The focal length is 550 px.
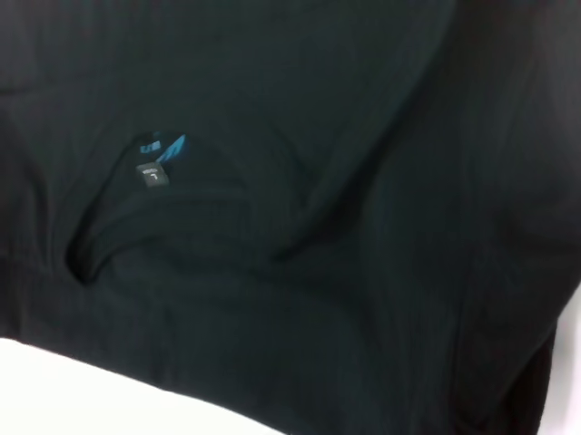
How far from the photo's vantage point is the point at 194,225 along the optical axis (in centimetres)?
32.6
